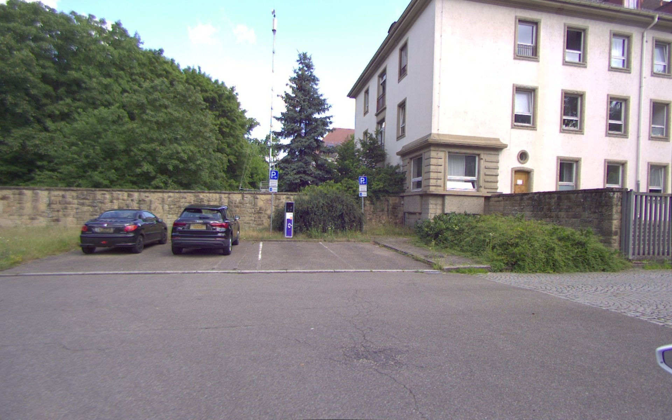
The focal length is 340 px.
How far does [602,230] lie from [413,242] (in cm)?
642

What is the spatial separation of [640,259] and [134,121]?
3066 cm

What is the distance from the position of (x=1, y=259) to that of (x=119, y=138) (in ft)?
75.3

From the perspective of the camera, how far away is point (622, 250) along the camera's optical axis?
11.4 metres

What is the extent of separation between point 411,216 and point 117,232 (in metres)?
13.8

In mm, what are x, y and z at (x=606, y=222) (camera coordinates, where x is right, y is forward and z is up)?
(8970, 11562, -306)

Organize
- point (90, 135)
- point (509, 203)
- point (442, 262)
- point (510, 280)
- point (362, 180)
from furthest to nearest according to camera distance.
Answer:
point (90, 135), point (362, 180), point (509, 203), point (442, 262), point (510, 280)

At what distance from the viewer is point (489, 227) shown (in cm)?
1175

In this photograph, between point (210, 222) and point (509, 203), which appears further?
point (509, 203)

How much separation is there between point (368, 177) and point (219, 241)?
38.2 feet

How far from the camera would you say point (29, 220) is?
1668cm

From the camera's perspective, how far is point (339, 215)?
17.3 meters

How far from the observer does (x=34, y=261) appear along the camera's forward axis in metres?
9.07

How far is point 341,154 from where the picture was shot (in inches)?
845

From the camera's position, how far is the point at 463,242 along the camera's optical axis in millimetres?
12324

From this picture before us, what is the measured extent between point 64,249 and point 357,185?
12368mm

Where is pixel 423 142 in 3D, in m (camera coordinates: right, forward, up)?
(4.33, 17.62, 3.46)

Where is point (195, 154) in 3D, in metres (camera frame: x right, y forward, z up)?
(-11.64, 28.09, 4.53)

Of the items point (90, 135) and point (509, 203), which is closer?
point (509, 203)

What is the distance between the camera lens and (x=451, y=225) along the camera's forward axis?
43.8 ft

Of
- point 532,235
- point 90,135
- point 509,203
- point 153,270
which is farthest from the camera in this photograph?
point 90,135

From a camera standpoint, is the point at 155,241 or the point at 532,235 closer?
the point at 532,235

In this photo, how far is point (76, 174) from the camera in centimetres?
2497
